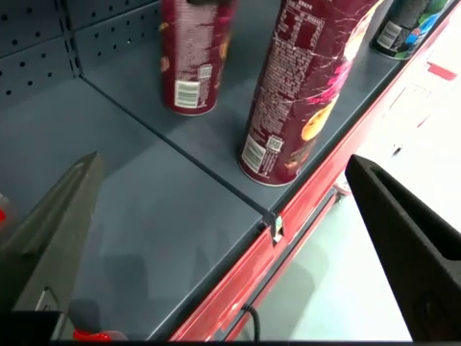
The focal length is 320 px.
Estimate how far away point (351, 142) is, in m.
0.389
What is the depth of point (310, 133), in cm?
26.2
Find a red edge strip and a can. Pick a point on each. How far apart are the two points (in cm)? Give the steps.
Red edge strip: at (215, 312), depth ≈ 25.3 cm
Can: at (196, 24), depth ≈ 27.7 cm
Offset across the image ≈ 24.2 cm
Depth offset = 27.7 - 25.3 = 2.4 cm
Distance = √(offset across the image² + depth offset²) = √(24.2² + 2.4²) = 24.3 cm
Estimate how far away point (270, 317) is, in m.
1.116
